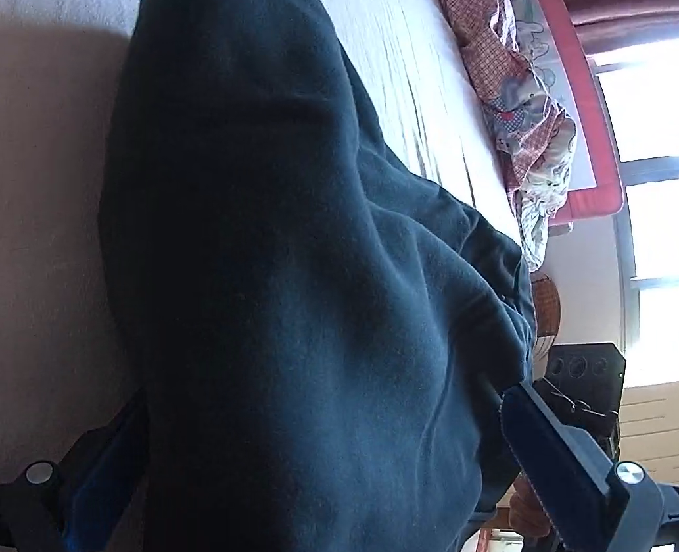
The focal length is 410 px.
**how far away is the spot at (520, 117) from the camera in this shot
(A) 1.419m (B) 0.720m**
(B)

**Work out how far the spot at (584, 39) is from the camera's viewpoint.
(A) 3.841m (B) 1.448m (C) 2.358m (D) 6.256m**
(B)

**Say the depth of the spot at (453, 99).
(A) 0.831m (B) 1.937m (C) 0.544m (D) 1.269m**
(C)

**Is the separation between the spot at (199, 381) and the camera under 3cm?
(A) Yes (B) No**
(B)

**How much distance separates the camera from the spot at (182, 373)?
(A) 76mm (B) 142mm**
(A)

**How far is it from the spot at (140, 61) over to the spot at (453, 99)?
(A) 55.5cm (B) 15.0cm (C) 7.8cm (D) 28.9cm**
(A)

